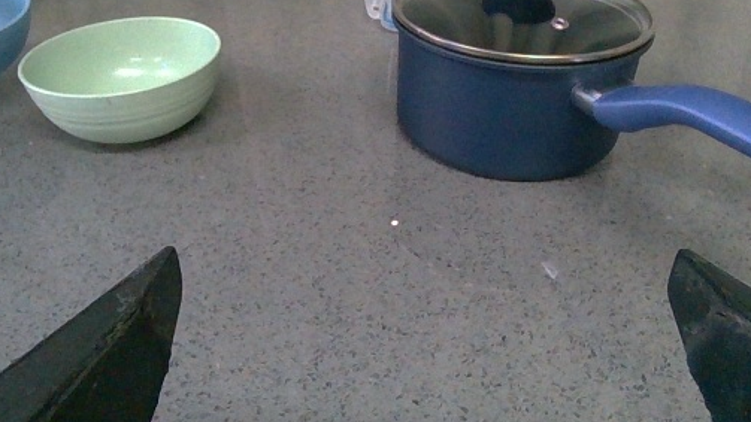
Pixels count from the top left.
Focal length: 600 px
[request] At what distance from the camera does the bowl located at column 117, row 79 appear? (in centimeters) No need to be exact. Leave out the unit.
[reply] 46
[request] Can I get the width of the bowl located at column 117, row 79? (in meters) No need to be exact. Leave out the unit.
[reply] 0.12
